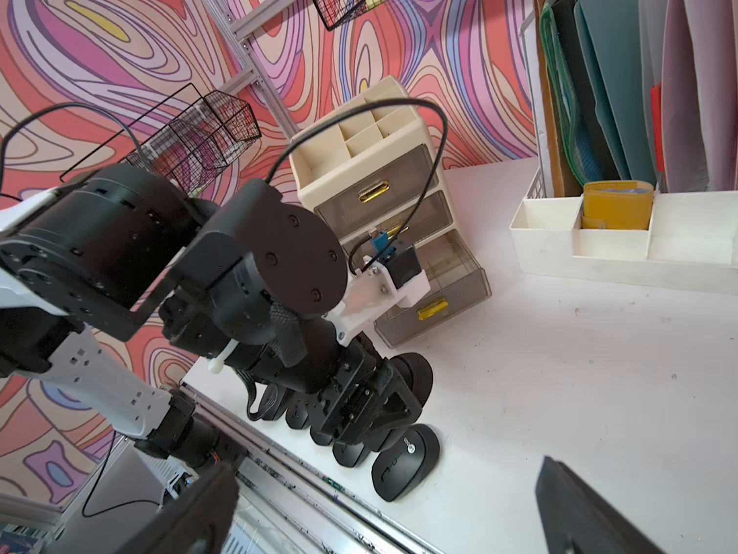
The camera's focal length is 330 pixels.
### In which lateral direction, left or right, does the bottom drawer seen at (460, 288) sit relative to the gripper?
right

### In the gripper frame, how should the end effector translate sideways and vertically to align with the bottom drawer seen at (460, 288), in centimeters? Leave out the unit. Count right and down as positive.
[10.5, 13.5]

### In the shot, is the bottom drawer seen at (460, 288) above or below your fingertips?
above

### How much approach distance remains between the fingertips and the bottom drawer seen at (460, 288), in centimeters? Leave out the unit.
39.9

